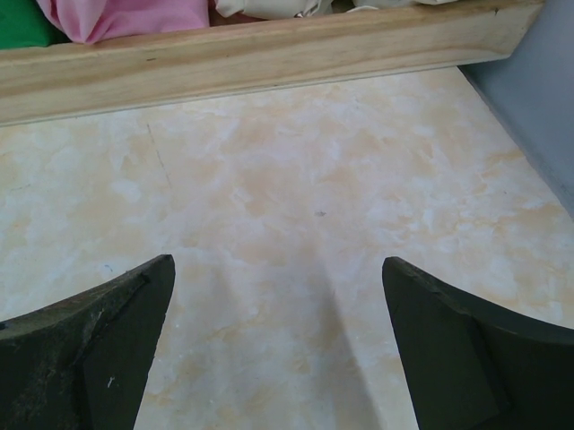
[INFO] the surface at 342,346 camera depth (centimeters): 19.5
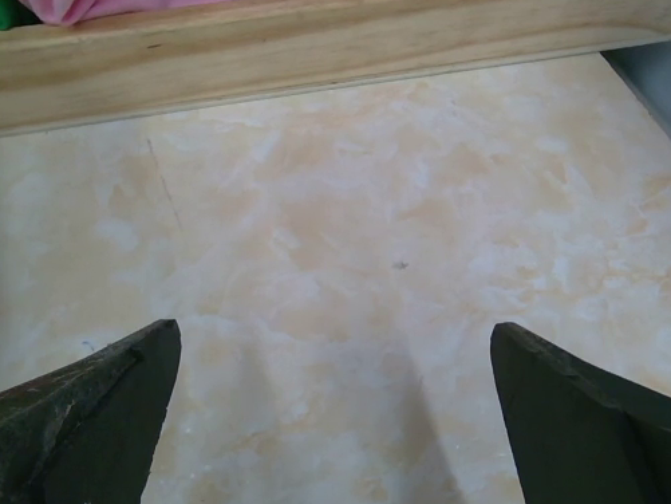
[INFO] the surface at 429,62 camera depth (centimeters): 30.2
